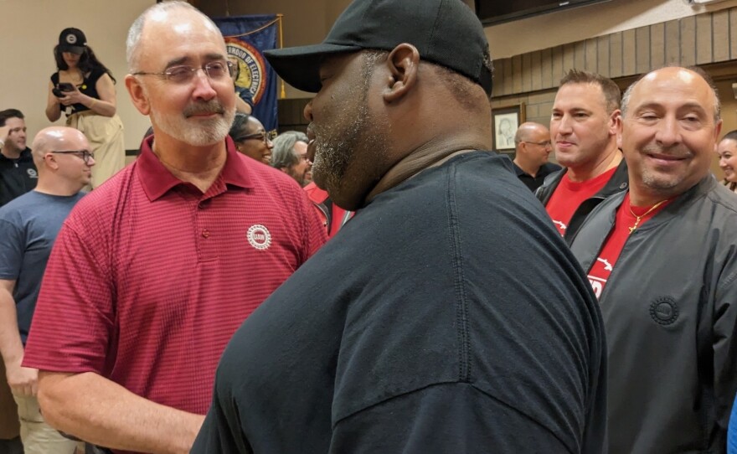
the man in red polo shirt at [584, 150] or the eyeglasses at [190, 70] farther away: the man in red polo shirt
est. distance the man in red polo shirt at [584, 150] to the red collared shirt at [167, 276]: 1.03 meters
camera depth of the red collared shirt at [167, 276]: 1.61 meters
depth of point [502, 355]: 1.25 meters
